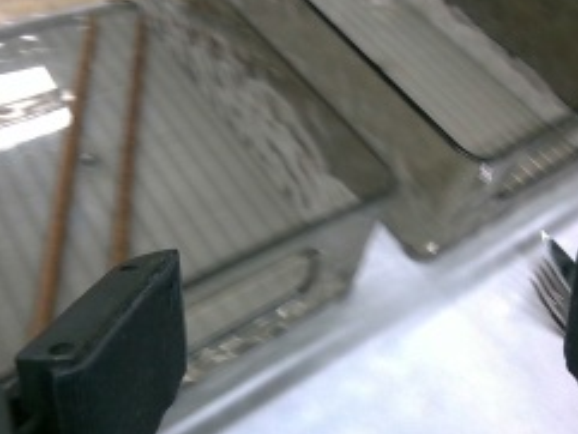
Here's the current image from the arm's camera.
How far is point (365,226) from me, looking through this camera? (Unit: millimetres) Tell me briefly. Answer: Point (365,226) has a depth from the camera of 191 mm.
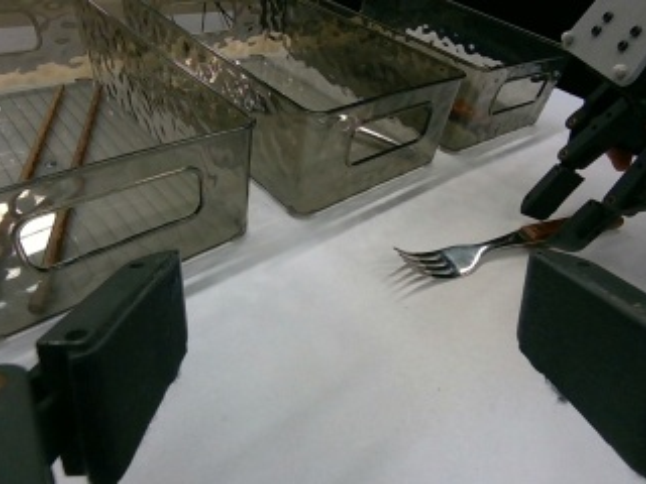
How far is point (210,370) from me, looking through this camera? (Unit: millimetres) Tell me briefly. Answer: Point (210,370) has a depth from the camera of 201 mm.
